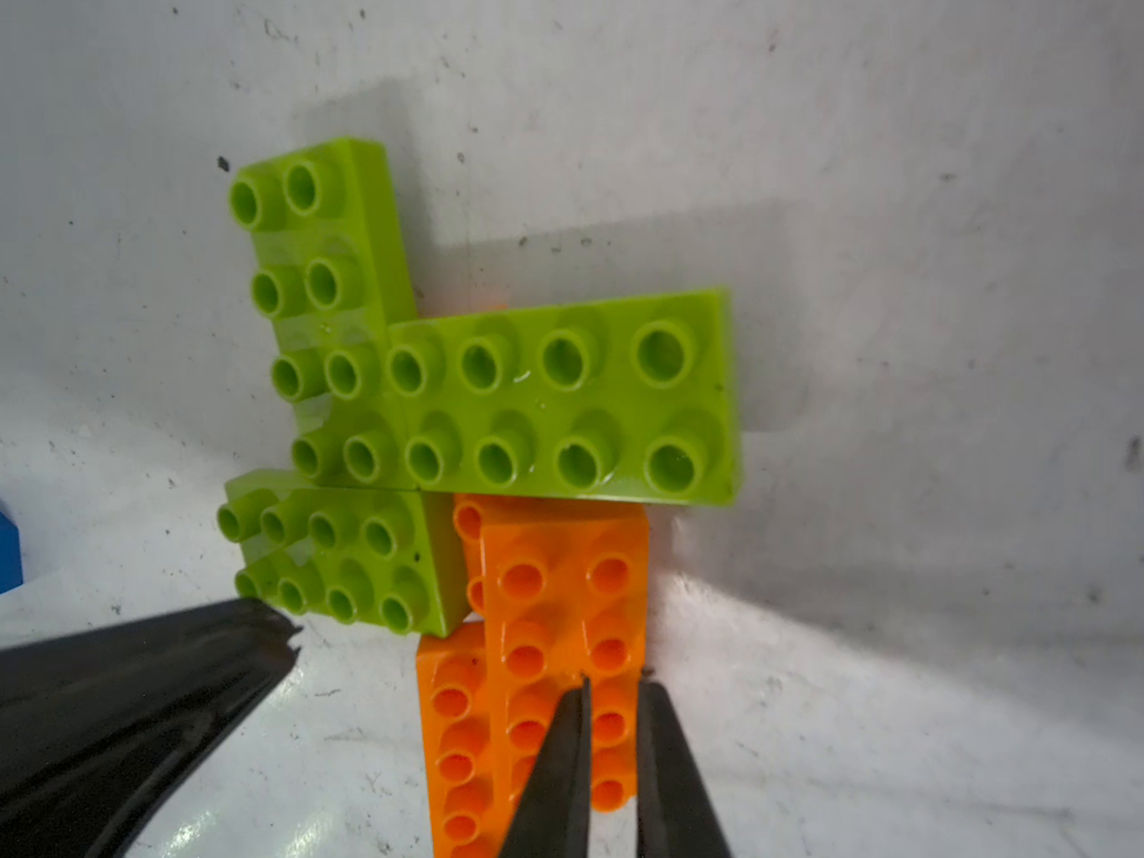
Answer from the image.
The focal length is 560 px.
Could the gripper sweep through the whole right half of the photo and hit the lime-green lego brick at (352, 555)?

No

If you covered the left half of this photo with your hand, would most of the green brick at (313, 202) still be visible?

No

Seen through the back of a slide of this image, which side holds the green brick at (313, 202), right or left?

Right

